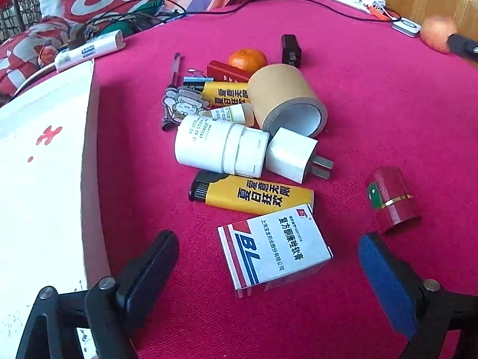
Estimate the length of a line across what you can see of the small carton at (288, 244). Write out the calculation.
Physical size ≈ 4.9 cm
Edges: (227, 263), (321, 235)
Size in the image = √((321 - 227)² + (263 - 235)²) = 98 px
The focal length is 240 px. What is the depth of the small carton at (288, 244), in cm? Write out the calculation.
Distance from the camera = focal length · physical size / size in the image = 240 · 4.9 / 98 = 12.0 cm
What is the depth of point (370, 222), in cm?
15.2
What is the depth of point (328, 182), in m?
0.170
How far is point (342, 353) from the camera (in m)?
0.102
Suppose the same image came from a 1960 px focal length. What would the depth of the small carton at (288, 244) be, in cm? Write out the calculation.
Distance from the camera = focal length · physical size / size in the image = 1960 · 4.9 / 98 = 98.0 cm
